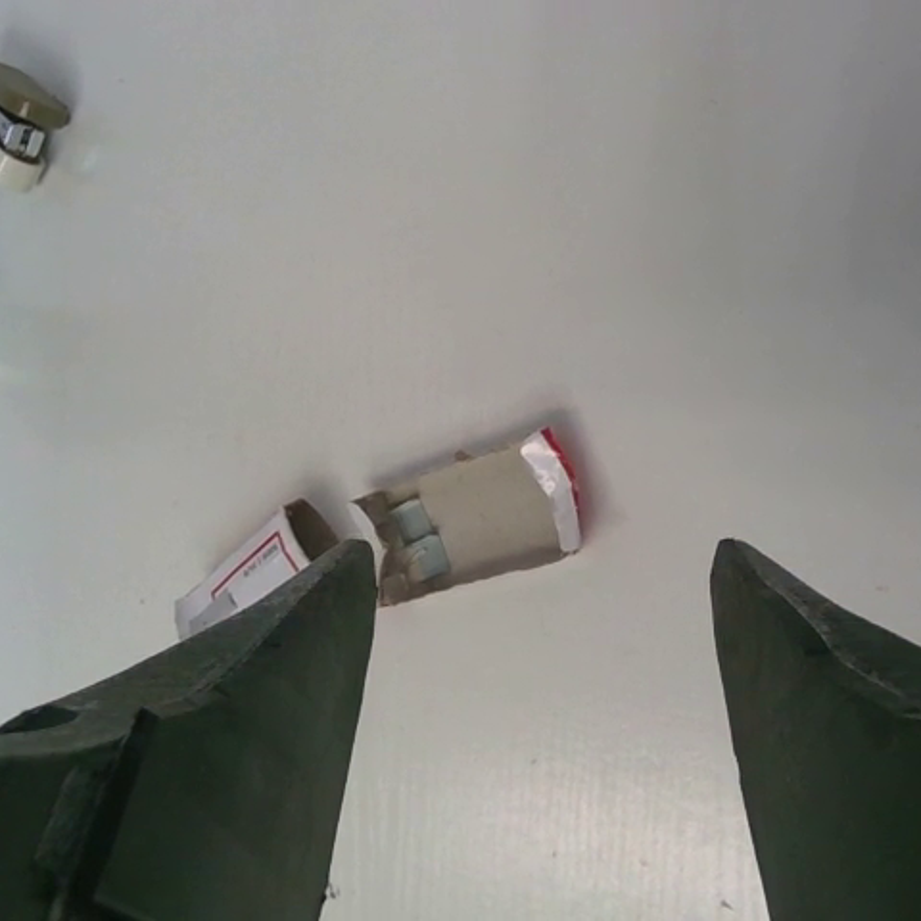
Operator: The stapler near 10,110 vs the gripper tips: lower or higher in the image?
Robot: Higher.
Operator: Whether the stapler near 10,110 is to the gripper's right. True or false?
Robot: False.
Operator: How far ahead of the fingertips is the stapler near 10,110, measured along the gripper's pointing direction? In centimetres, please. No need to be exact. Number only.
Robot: 26
